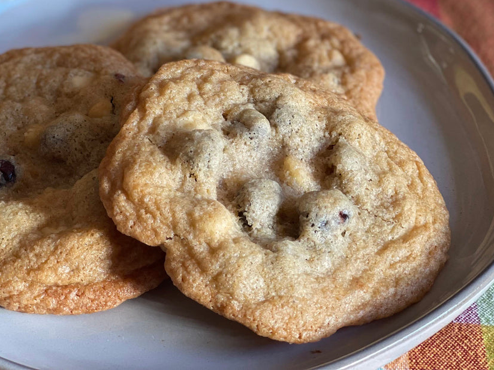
Check the length of the cookie on plate at 274,200. Report lengths in mm. No need to be exact. Digits only. -> 99
How far into the scene is the cookie on plate at 274,200, counting from the camera, in mm? No need to be exact. Digits only. -> 352
